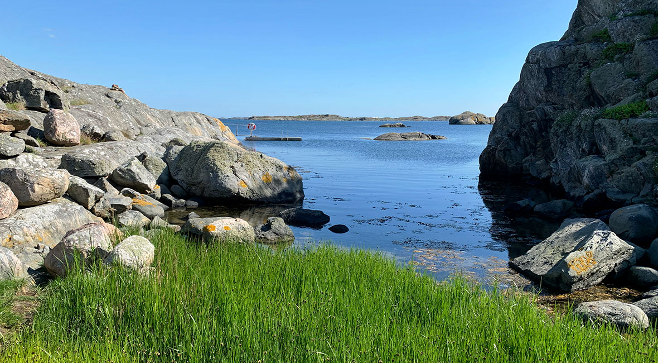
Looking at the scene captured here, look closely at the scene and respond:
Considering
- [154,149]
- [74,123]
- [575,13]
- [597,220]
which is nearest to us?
[597,220]

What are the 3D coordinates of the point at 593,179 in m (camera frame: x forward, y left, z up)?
(21.20, -12.27, 0.09)

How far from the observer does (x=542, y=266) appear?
11812 millimetres

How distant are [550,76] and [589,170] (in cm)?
1171

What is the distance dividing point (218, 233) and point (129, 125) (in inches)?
594

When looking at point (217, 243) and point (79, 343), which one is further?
point (217, 243)

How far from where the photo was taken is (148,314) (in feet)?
20.3

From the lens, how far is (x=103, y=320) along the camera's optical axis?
6227 mm

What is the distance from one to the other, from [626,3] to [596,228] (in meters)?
21.9

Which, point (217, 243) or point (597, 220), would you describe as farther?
point (597, 220)

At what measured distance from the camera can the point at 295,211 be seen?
18.5 meters

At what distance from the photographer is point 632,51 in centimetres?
2495

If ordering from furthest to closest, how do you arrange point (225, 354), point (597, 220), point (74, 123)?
point (74, 123)
point (597, 220)
point (225, 354)

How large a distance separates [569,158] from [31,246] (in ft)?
84.0

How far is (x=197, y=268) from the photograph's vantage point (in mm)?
8312

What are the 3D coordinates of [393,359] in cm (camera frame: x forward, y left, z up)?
(500, -70, -194)

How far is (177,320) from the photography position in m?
5.92

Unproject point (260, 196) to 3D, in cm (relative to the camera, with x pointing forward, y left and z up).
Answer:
(2112, 316, -68)

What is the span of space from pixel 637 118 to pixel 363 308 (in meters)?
19.9

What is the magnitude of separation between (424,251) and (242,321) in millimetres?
9631

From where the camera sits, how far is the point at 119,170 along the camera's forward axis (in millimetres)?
18250

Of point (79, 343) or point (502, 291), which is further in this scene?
point (502, 291)

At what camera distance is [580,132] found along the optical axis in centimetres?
2500
